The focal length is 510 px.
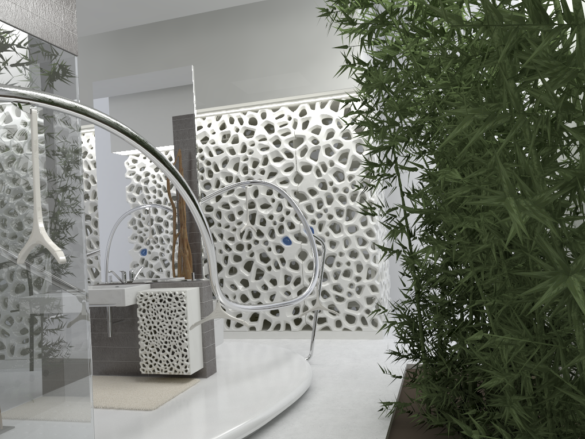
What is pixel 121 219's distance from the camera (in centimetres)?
493

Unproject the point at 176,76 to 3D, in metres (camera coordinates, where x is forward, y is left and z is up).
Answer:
(4.78, 1.09, 1.34)

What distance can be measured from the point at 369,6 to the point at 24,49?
1.94 metres

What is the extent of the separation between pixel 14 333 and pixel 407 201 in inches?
273

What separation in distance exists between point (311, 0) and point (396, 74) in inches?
175

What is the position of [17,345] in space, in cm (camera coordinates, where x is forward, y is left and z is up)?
(257, 139, -63)

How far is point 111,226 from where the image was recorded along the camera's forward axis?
16.3 ft

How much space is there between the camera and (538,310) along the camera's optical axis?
1.54 meters

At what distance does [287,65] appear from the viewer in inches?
252

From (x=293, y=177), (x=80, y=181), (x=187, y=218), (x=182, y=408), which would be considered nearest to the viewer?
(x=80, y=181)

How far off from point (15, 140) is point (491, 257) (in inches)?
95.0

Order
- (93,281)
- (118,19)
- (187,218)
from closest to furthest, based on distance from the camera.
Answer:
(187,218)
(118,19)
(93,281)

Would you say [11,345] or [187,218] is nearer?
[11,345]

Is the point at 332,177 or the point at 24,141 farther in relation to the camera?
the point at 332,177

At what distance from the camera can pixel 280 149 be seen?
684 centimetres

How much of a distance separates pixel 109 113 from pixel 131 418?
9.48 ft

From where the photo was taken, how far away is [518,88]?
4.67 ft

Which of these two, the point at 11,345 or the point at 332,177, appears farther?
the point at 332,177

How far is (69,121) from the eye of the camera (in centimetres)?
304

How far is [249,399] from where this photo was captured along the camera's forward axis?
3.85 m

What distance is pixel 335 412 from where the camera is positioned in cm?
388

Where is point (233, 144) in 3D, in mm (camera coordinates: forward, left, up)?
(7083, 827, 1042)

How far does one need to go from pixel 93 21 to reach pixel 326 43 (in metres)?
2.76
